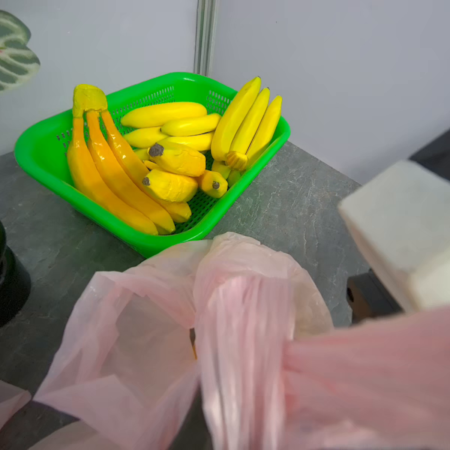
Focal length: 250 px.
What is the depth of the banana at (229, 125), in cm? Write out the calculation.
Actual size ≈ 15.1 cm
Opposite edges: (213, 157), (253, 78)
Size in pixels = √((253 - 213)² + (157 - 78)²) = 89 px
Distance from the camera = focal length · actual size / size in pixels = 250 · 15.1 / 89 = 42.4 cm
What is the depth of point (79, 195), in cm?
27.4
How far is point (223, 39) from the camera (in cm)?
66.5
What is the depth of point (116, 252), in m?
0.350
